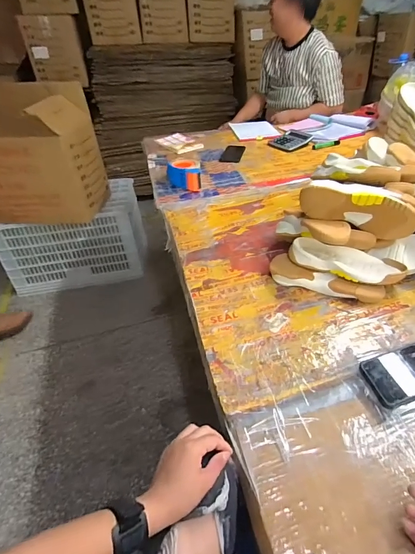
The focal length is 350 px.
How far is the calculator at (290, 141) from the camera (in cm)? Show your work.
Edges: (273, 148), (310, 134)
Real size across the view ≈ 16.4 cm
Size in pixels = √((310 − 273)² + (148 − 134)²) = 40 px
Depth = focal length × real size / size in pixels = 350 × 16.4 / 40 = 143.5 cm
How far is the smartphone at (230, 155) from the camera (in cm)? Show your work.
Edges: (218, 160), (245, 146)
Real size across the view ≈ 11.8 cm
Size in pixels = √((245 − 218)² + (160 − 146)²) = 30 px
Depth = focal length × real size / size in pixels = 350 × 11.8 / 30 = 137.7 cm
